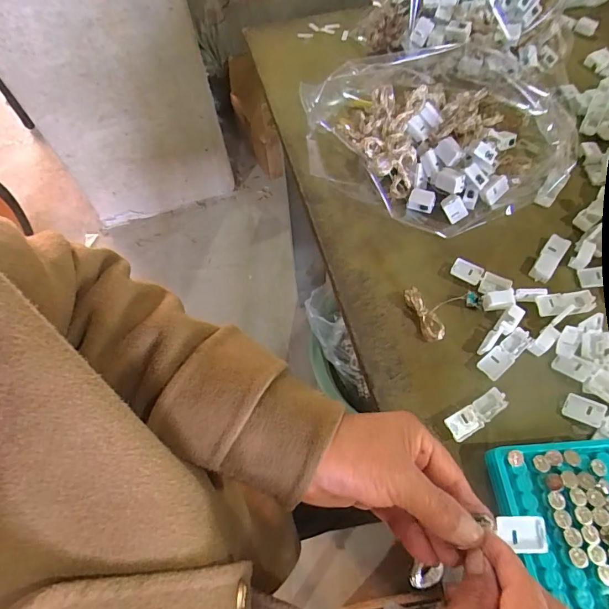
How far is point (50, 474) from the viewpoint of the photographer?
168 mm

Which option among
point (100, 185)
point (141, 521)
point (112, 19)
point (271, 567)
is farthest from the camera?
point (100, 185)

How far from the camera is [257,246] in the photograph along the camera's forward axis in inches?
49.97

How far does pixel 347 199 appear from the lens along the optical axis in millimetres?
451

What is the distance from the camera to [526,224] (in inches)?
16.75

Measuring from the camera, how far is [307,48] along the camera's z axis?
59.0cm

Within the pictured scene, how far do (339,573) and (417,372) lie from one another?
72.1 cm

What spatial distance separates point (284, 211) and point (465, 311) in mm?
1000

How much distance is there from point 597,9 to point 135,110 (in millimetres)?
942

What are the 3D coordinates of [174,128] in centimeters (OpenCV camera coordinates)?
(-34.6, -46.9, 110.5)

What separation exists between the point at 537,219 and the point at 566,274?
6.6 cm

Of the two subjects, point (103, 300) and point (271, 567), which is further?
point (271, 567)

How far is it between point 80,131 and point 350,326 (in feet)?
3.280

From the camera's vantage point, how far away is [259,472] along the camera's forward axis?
0.821 feet

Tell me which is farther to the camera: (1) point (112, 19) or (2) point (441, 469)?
(1) point (112, 19)

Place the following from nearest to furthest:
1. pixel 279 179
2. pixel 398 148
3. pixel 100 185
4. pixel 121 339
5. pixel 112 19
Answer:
pixel 121 339 → pixel 398 148 → pixel 112 19 → pixel 100 185 → pixel 279 179

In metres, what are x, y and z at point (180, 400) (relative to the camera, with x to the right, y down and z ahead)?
(-0.073, 0.057, 0.246)

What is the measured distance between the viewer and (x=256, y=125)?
1210 mm

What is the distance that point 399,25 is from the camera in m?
0.515

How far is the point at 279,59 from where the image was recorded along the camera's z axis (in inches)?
22.47

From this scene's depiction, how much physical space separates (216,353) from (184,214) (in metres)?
1.177

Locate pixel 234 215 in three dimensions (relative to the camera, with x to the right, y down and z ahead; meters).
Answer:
(-0.226, -0.286, 1.329)

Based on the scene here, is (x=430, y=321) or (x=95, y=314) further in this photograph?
(x=430, y=321)
